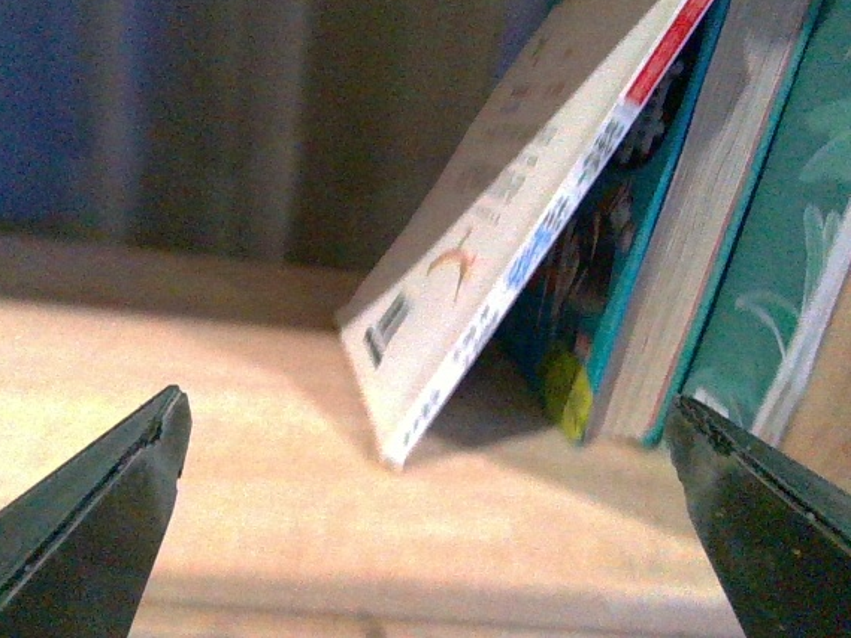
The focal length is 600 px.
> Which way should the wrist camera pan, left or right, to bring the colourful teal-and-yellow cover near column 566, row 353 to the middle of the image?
right
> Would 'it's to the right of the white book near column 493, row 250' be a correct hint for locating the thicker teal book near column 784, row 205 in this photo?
yes
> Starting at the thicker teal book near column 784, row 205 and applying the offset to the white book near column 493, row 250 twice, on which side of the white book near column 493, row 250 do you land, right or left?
left
